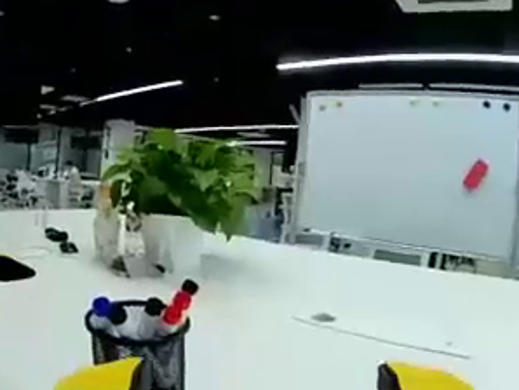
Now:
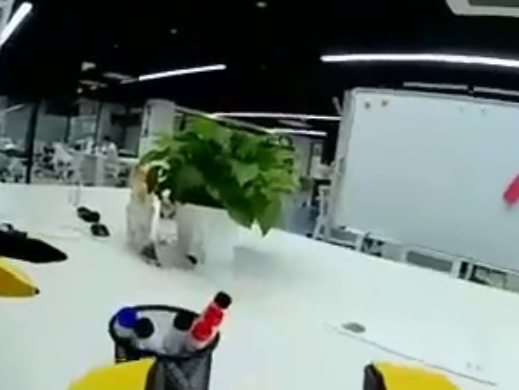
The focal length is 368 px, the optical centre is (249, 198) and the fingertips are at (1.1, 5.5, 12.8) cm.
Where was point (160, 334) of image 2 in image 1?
[134, 321]
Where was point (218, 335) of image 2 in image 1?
[188, 319]
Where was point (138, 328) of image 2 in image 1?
[112, 315]
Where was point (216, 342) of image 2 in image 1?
[187, 326]
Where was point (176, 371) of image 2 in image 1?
[152, 358]
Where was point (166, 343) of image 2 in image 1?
[139, 330]
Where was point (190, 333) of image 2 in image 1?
[161, 318]
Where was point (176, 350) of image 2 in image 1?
[150, 336]
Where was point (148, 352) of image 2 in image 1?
[124, 340]
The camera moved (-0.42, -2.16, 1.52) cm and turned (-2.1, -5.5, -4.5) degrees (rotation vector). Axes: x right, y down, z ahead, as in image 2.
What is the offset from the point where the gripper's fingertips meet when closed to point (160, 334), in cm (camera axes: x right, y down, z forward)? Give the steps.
In image 1: (134, 321)
Lens distortion: significant, but it mostly cancels in the depth
With the camera's turn undone = (134, 321) rotated by (2.1, 5.5, 4.5) degrees = (164, 296)
Parallax in y = 296 - 334 = -38 px
Pixels from centre = 296 - 198 = 98 px
Depth = (focal length × move down - pixels from centre × move ahead) / parallax = (368 × (-2.16) - 98 × 1.52) / (-38) = (-794.88 - 148.96) / (-38) = -943.84 / (-38) = 24.8 cm
Right of the camera ≈ -6.5 cm
Down from the camera ≈ 9.8 cm
Offset = (right, down, depth) - fingertips = (-6.5, 9.8, 24.8) - (1.1, 5.5, 12.8) = (-7.6, 4.3, 12.0) cm
Would the fingertips close on that exact spot? no
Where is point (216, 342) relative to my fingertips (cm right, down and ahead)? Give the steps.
In image 1: (187, 326)
Lens distortion: small
With the camera's turn undone = (187, 326) rotated by (2.1, 5.5, 4.5) degrees = (214, 306)
Parallax in y = 306 - 342 = -36 px
Pixels from centre = 306 - 198 = 108 px
Depth = (focal length × move down - pixels from centre × move ahead) / parallax = (368 × (-2.16) - 108 × 1.52) / (-36) = (-794.88 - 164.16) / (-36) = -959.04 / (-36) = 26.6 cm
Right of the camera ≈ -2.5 cm
Down from the camera ≈ 11.0 cm
Offset = (right, down, depth) - fingertips = (-2.5, 11.0, 26.6) - (1.1, 5.5, 12.8) = (-3.6, 5.5, 13.8) cm
Would the fingertips close on that exact spot? no
